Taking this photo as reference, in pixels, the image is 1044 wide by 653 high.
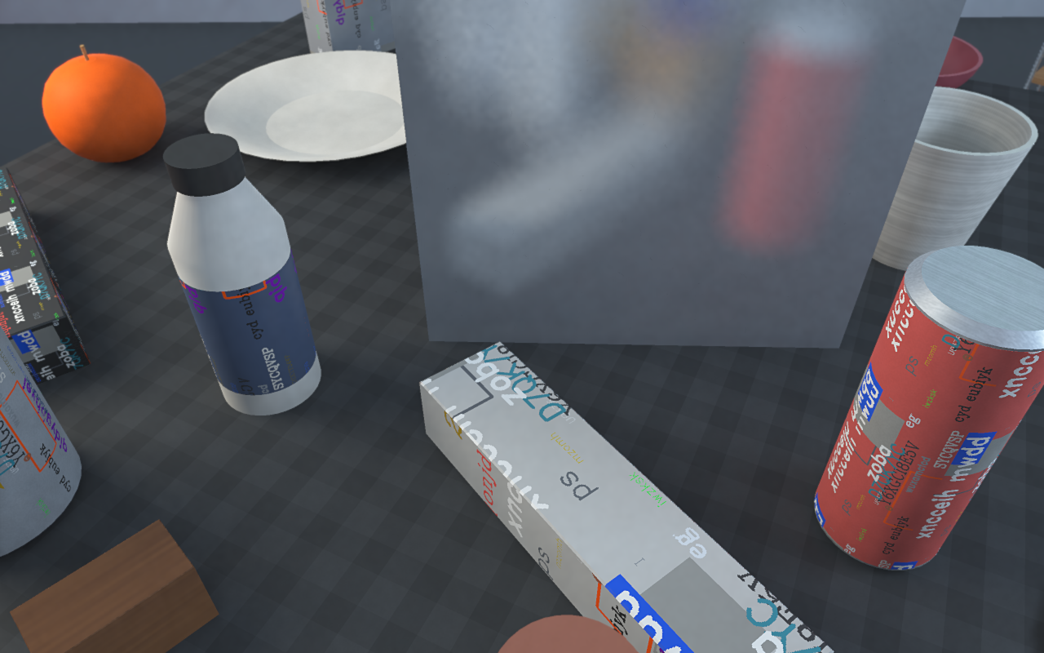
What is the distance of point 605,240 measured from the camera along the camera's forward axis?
38.5 centimetres

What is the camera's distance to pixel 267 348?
0.366 meters

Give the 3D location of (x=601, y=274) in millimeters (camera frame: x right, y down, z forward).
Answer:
(41, -27, 399)

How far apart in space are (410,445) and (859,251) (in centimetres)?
24.2

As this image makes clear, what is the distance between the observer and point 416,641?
0.303m

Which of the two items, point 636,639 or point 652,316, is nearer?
point 636,639

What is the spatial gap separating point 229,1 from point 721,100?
131.66 inches

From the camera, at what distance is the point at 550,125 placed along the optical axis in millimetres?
344

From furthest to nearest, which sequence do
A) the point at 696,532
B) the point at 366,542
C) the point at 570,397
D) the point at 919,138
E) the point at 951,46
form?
the point at 951,46 → the point at 919,138 → the point at 570,397 → the point at 366,542 → the point at 696,532

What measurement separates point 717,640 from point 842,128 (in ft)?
0.728

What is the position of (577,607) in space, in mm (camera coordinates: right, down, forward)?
(22, 113, 311)

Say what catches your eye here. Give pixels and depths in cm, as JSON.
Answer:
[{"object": "bottle", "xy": [239, 278], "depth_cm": 33.7}, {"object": "can", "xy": [935, 404], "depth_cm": 26.2}]

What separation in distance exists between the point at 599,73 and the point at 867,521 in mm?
214

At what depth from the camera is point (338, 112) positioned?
636mm

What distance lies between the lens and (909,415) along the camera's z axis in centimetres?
27.1

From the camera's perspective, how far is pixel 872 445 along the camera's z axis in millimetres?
291

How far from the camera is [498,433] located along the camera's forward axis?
1.096 ft

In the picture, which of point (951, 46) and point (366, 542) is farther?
point (951, 46)
